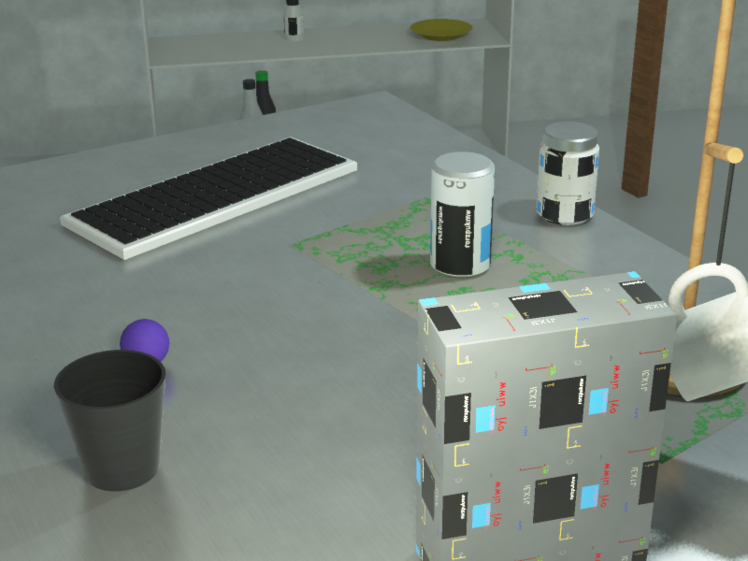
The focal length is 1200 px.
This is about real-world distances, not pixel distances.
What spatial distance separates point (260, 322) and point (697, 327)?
45.5 centimetres

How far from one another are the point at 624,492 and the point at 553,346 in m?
0.14

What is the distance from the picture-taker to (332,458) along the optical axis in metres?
1.00

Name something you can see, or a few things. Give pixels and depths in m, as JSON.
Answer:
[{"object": "keyboard", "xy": [206, 196], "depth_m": 1.442}, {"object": "can", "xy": [461, 214], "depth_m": 1.247}]

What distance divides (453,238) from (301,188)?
0.966 ft

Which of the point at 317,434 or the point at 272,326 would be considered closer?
the point at 317,434

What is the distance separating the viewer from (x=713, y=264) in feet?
3.06

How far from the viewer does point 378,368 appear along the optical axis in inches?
44.41

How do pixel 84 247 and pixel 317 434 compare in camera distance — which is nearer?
pixel 317 434

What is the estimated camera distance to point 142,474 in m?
0.97

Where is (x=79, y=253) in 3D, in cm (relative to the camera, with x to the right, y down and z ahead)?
(-33.0, -3.0, 134.8)

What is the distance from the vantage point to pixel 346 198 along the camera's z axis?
1.48m

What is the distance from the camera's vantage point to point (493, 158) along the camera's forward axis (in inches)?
62.43

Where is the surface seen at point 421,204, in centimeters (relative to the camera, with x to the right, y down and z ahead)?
(5.7, -9.2, 145.8)

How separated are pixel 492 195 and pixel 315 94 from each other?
2.74 metres

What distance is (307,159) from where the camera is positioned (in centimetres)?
154.7

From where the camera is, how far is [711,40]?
408.2 centimetres

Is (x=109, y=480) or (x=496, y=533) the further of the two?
(x=109, y=480)
